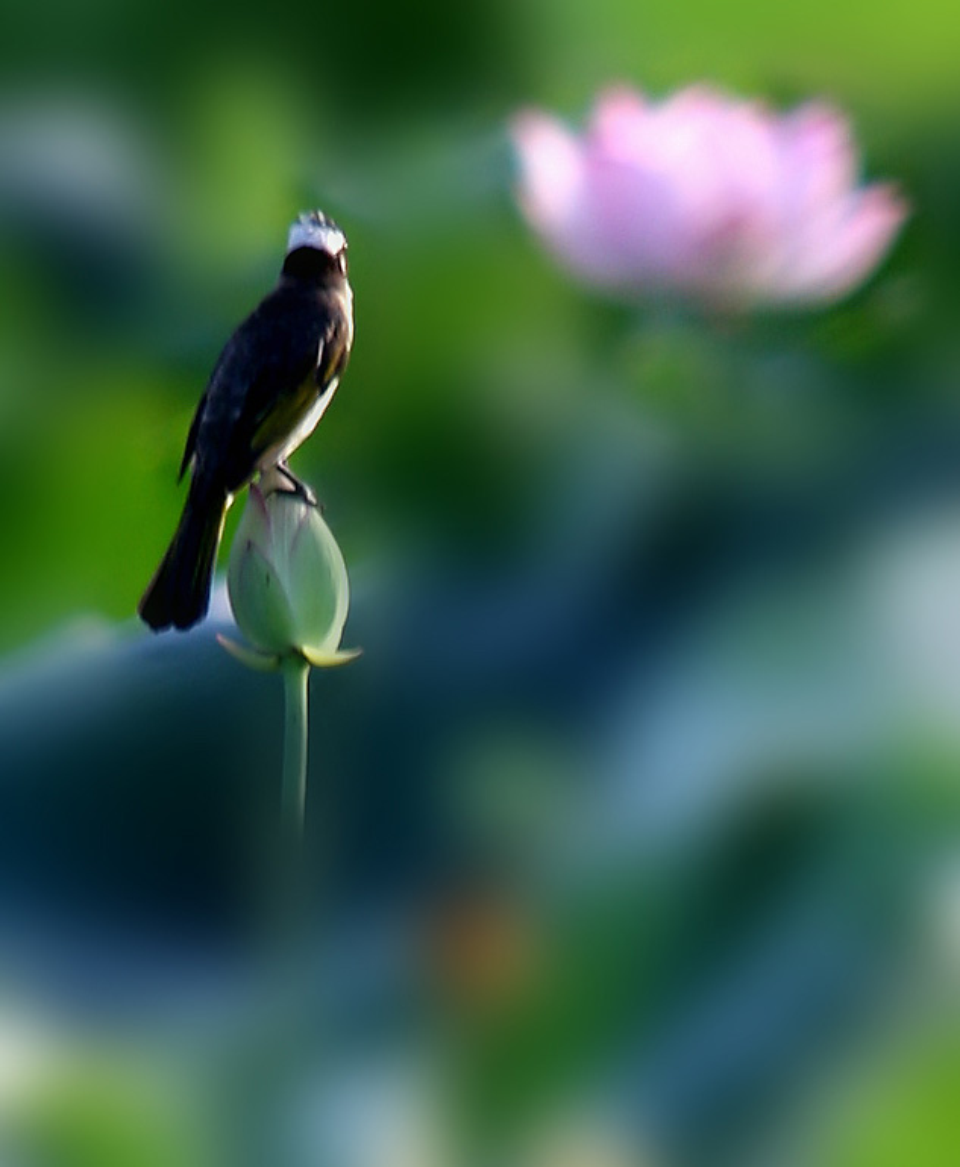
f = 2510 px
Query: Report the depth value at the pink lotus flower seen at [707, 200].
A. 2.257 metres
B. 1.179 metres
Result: B. 1.179 metres
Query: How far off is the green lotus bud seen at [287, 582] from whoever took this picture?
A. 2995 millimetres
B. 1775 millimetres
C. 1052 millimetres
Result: C. 1052 millimetres
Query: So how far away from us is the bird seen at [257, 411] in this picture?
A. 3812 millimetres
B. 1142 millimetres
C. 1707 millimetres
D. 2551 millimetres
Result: B. 1142 millimetres
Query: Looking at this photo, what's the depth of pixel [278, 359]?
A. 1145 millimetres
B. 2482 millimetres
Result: A. 1145 millimetres
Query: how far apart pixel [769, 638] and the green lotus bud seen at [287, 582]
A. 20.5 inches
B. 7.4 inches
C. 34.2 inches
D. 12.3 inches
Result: D. 12.3 inches
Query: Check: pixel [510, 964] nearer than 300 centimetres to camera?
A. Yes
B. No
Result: A. Yes
